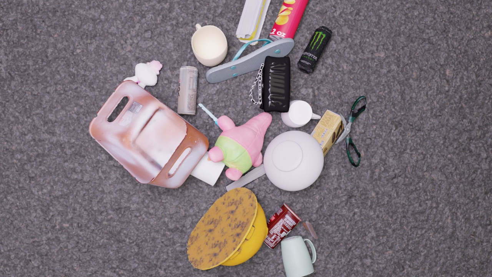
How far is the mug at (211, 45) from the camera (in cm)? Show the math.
Edges: (209, 25), (209, 66)
Real size parallel to the image plane ≈ 11.7 cm
Size in the image = 66 - 25 = 41 px
Focal length ≈ 350 px
Depth = focal length × real size / size in the image = 350 × 11.7 / 41 = 99.9 cm
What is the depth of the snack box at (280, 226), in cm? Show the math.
Edges: (264, 242), (294, 212)
Real size parallel to the image plane ≈ 12.4 cm
Size in the image = √((294 - 264)² + (242 - 212)²) = 42 px
Depth = focal length × real size / size in the image = 350 × 12.4 / 42 = 103.3 cm
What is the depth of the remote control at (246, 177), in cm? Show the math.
Edges: (226, 189), (264, 168)
Real size parallel to the image plane ≈ 13.1 cm
Size in the image = √((264 - 226)² + (189 - 168)²) = 43 px
Depth = focal length × real size / size in the image = 350 × 13.1 / 43 = 106.6 cm
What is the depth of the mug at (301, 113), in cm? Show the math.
Edges: (280, 116), (321, 116)
Real size parallel to the image plane ≈ 11.6 cm
Size in the image = 321 - 280 = 41 px
Depth = focal length × real size / size in the image = 350 × 11.6 / 41 = 99.0 cm
